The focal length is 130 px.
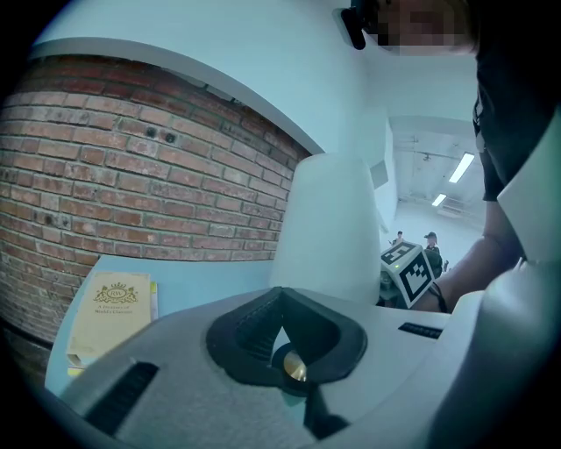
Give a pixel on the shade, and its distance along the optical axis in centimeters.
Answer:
(330, 229), 11.6 centimeters

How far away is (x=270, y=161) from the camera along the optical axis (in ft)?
2.010

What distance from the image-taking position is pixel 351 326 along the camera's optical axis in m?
0.049

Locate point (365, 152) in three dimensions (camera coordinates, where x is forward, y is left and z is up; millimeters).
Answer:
(839, -655, 533)

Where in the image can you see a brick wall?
(131, 174)

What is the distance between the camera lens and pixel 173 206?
0.396 meters

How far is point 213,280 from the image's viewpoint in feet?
1.606

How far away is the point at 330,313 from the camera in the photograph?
0.063 metres

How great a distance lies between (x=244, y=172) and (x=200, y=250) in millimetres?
382

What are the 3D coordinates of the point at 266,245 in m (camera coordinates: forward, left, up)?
(0.727, 0.073, -0.134)

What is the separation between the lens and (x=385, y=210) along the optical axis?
88.05 inches

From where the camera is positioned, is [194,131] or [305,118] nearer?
[194,131]

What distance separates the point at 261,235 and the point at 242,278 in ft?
0.774

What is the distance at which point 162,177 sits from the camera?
34.9 cm

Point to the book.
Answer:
(109, 311)

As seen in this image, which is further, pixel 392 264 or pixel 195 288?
pixel 195 288

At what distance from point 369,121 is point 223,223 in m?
1.329

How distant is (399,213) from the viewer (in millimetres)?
3900

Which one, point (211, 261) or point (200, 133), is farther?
point (211, 261)

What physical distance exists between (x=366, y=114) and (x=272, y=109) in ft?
3.351
